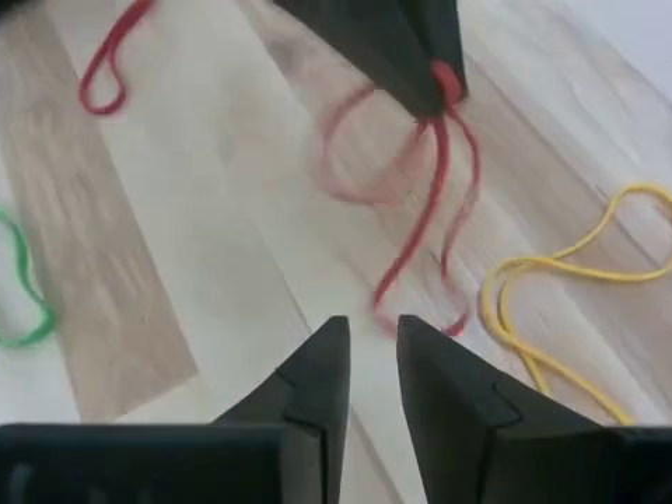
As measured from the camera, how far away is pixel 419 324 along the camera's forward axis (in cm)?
10.1

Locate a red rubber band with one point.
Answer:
(420,210)

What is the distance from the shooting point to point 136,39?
0.229 metres

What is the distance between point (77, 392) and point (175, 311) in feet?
0.151

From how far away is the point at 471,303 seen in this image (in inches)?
6.59

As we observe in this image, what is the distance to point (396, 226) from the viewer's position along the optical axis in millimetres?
181

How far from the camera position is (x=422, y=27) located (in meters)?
0.105

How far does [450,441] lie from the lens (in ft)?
0.240

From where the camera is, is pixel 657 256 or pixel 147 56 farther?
pixel 147 56

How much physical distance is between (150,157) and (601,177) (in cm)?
19.0

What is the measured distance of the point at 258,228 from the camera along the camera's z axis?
0.185m

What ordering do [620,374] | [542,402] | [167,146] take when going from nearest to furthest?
1. [542,402]
2. [620,374]
3. [167,146]

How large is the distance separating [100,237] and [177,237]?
34mm

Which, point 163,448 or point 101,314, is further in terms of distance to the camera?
point 101,314

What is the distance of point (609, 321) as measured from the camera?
0.528ft

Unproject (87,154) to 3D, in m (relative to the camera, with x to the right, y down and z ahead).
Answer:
(-0.114, -0.044, 0.206)

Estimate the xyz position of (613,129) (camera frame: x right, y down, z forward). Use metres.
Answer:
(0.114, -0.050, 0.188)

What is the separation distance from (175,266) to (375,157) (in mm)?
94
